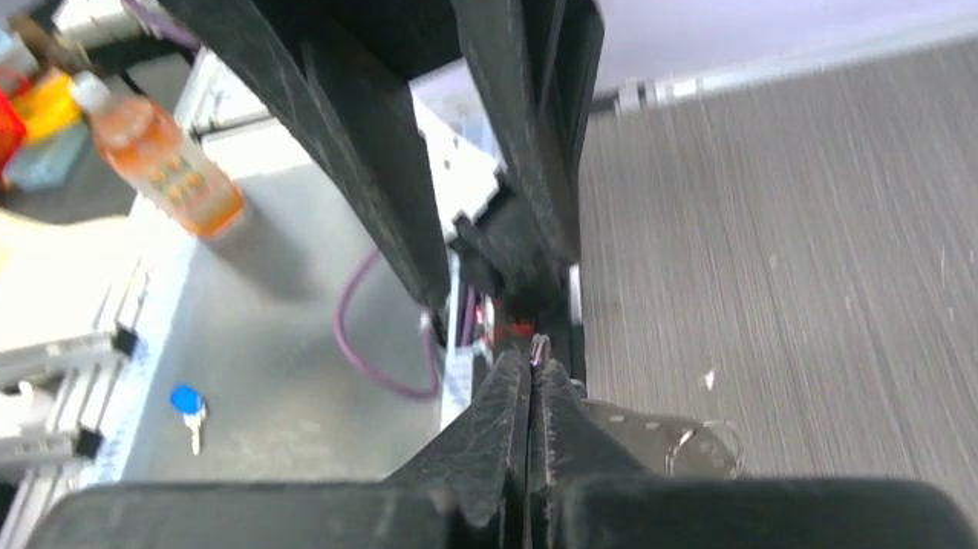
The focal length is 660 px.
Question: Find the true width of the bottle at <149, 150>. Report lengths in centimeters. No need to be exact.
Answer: 8 centimeters.

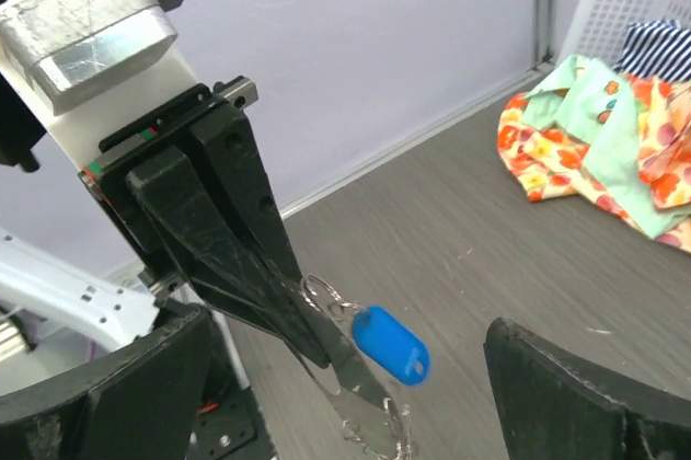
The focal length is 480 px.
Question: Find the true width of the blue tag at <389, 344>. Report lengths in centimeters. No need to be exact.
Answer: 2 centimeters.

